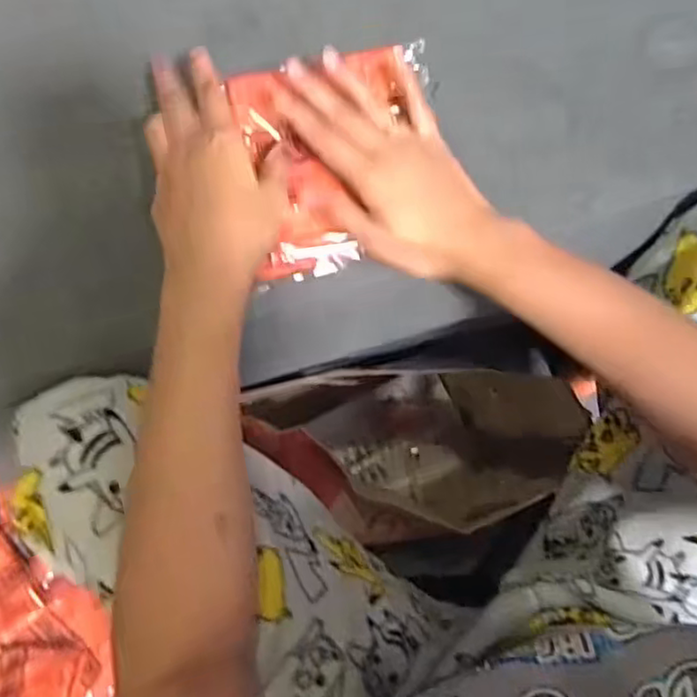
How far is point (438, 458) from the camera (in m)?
0.657
